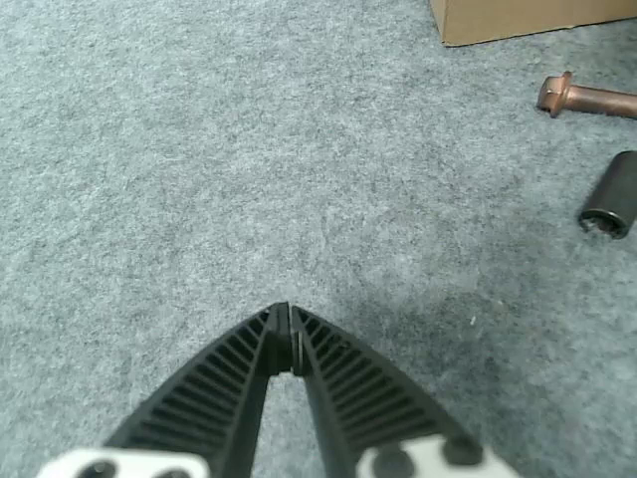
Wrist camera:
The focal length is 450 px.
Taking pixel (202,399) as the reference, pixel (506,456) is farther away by 3.1 inches.
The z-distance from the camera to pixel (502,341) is 7.3 inches.
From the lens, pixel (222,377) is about 3.9 inches away.
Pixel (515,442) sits 6.8 inches from the camera.
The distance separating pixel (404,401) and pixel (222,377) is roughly 1.5 inches.
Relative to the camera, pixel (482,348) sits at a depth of 7.3 inches.
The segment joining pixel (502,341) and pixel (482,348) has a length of 0.3 inches.
